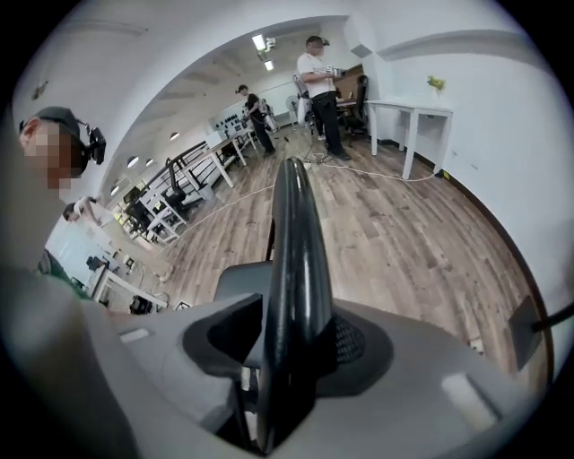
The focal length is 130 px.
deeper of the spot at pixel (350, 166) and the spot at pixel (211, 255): the spot at pixel (350, 166)
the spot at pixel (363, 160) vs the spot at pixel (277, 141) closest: the spot at pixel (363, 160)
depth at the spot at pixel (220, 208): 6.6 feet
